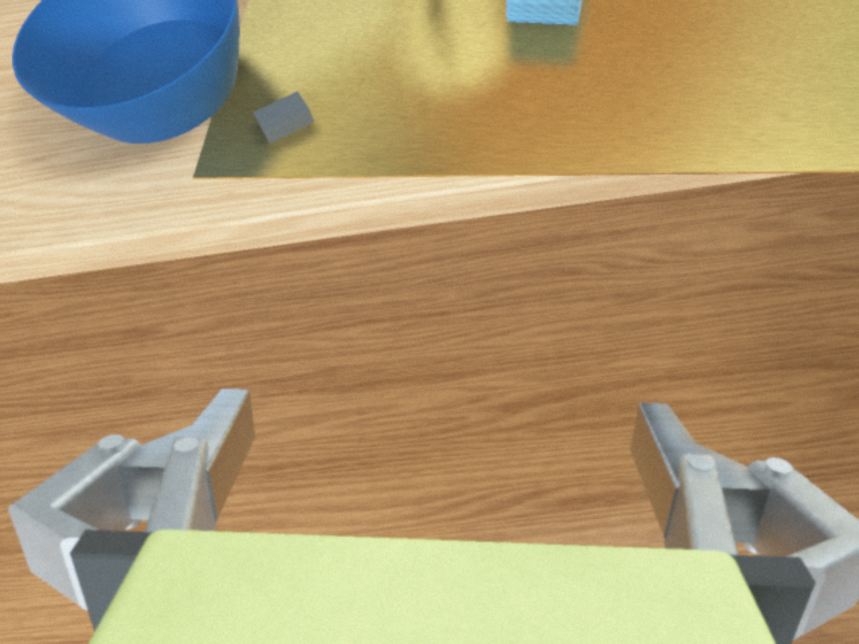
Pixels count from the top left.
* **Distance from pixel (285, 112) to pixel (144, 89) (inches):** 4 inches
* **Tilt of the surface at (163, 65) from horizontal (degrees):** 0 degrees
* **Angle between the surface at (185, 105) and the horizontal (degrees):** 68 degrees
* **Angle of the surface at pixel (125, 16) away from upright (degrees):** 24 degrees
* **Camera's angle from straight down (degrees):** 28 degrees
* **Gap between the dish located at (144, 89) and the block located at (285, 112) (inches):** 1 inch
